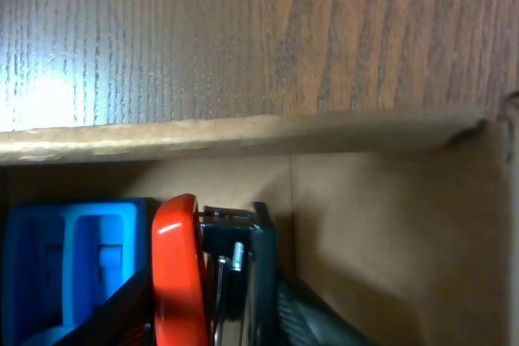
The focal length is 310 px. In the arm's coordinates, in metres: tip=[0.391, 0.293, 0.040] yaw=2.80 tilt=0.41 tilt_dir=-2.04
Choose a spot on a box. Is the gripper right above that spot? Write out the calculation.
Box: at (389, 186)
Where the gripper would land: (214, 286)
Gap right in the image ≈ 0.086 m
Gap up in the image ≈ 0.025 m
Image right, in the arm's axes = (cos(yaw), sin(yaw)) = (cos(2.80), sin(2.80)) = (-0.942, 0.335)
Image up, in the arm's axes = (-sin(yaw), cos(yaw)) = (-0.335, -0.942)
Move = gap right × image right + gap up × image up = 0.086 × (-0.942, 0.335) + 0.025 × (-0.335, -0.942) = (-0.089, 0.005) m
Goal = tip + move = (0.391, 0.293) + (-0.089, 0.005) = (0.302, 0.298) m
Length of the move = √((-0.089)² + 0.005²) = 0.089 m
Lined up (within 0.02 m)? 0.089 ≥ 0.02, so no
